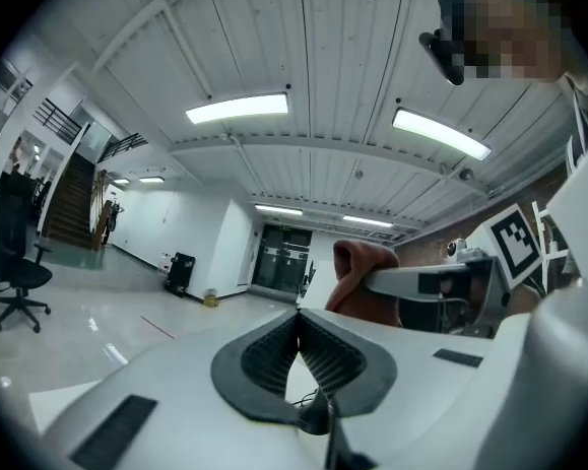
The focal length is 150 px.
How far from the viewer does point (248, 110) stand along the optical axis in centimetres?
124.0

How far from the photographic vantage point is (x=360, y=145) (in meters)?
1.848

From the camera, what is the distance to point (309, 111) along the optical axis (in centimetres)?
155.2

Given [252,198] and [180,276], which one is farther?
[252,198]

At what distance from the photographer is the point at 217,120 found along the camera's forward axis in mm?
1799

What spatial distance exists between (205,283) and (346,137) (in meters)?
3.615

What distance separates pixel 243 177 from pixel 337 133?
7.337 ft

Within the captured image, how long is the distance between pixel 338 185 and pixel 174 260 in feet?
12.695

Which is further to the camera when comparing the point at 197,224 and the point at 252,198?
the point at 252,198

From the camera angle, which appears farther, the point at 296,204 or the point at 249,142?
the point at 296,204

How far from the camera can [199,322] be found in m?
1.996

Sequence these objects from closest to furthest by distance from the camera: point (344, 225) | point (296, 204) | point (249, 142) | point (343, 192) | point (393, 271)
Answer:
point (393, 271), point (249, 142), point (343, 192), point (296, 204), point (344, 225)

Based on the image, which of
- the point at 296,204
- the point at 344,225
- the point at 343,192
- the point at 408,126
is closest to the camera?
the point at 408,126

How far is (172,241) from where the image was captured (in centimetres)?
310.5

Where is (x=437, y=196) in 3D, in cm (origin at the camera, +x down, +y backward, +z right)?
(-78.4, -237.5, 288.6)

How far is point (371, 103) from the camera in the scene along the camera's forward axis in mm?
1266

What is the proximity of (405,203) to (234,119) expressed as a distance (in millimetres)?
3641

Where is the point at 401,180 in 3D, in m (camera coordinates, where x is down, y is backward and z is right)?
(-0.980, -2.314, 1.910)

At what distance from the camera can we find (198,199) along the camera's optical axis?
3312mm

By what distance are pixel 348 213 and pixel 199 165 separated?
3.682 m

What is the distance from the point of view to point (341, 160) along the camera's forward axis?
2288 millimetres

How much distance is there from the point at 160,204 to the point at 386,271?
16.286 ft

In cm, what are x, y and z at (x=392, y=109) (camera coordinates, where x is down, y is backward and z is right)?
(-140.6, -123.9, 109.0)
